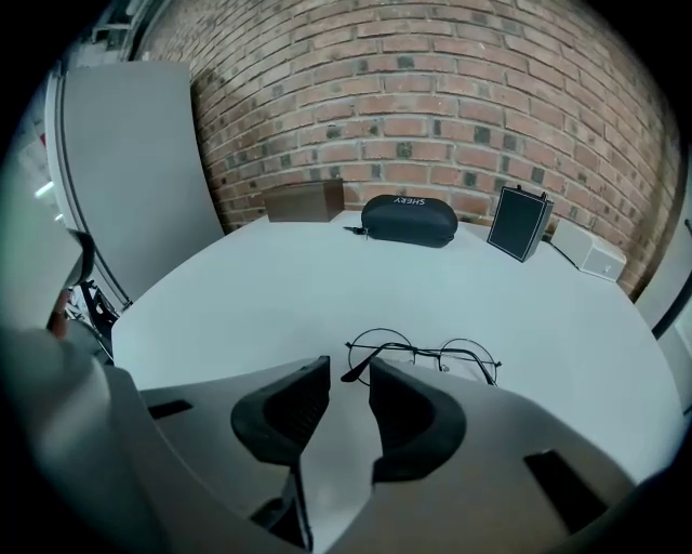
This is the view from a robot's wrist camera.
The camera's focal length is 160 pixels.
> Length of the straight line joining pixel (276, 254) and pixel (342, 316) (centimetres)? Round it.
19 centimetres.
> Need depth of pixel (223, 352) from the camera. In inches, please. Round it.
5 inches.
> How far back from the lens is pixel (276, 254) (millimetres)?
282 millimetres.
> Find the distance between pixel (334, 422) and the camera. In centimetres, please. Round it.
9 centimetres.
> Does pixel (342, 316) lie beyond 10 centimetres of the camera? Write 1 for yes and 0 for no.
1
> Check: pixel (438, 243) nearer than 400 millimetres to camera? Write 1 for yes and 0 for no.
1
